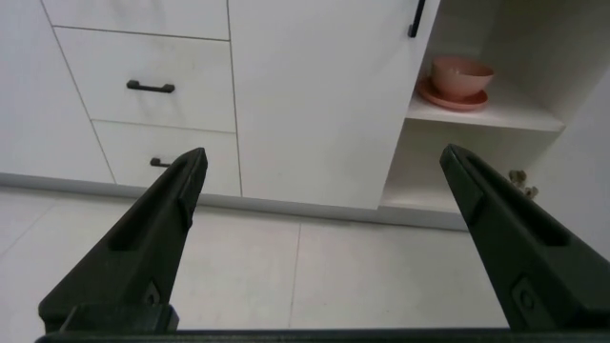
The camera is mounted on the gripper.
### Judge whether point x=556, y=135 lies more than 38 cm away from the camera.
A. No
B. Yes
B. Yes

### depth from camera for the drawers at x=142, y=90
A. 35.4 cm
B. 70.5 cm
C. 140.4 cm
B. 70.5 cm

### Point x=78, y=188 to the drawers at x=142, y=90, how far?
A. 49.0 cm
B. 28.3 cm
A. 49.0 cm

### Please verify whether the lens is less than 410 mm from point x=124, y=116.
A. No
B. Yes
A. No

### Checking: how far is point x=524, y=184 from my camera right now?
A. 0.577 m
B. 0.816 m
B. 0.816 m

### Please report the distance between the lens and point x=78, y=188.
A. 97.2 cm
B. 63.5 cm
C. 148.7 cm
A. 97.2 cm

